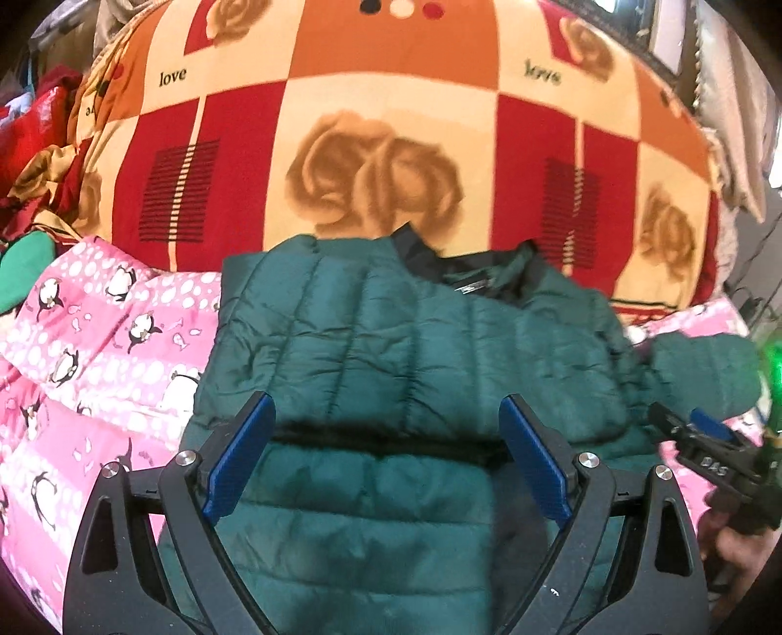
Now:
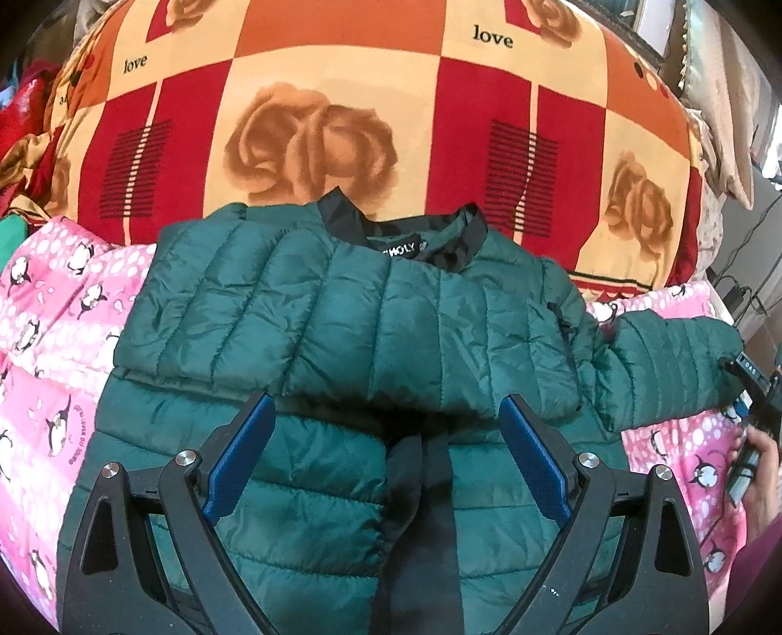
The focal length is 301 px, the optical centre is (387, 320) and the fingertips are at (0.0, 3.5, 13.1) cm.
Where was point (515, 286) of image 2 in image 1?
[570, 318]
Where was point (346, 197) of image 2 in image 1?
[416, 232]
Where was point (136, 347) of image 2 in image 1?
[224, 395]
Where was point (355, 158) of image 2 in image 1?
[423, 193]
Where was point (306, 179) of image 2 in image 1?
[376, 213]
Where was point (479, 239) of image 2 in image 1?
[539, 275]
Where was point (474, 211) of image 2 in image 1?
[534, 247]
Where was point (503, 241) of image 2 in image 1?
[559, 276]
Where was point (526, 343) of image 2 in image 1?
[584, 371]
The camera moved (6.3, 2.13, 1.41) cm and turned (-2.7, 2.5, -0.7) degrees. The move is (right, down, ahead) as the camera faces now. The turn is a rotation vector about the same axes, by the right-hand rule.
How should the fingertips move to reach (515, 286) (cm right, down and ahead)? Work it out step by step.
Match in image 1: (570, 318)
Lens distortion: too large to triangulate
Depth by eye ≈ 30.0 cm
Right of the camera ≈ 13.7 cm
Down from the camera ≈ -3.6 cm
Offset = (right, down, depth) - fingertips = (13.7, -3.6, 30.0) - (0.0, 3.5, 13.1) = (13.7, -7.1, 16.9) cm
Would the fingertips close on that exact spot? no
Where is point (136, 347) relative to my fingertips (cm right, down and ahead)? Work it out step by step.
Match in image 1: (224, 395)
Lens distortion: too large to triangulate
Depth by eye ≈ 15.6 cm
Right of the camera ≈ -17.7 cm
Down from the camera ≈ 1.9 cm
Offset = (right, down, depth) - fingertips = (-17.7, 1.9, 15.6) - (0.0, 3.5, 13.1) = (-17.7, -1.6, 2.5) cm
Would the fingertips close on that exact spot? no
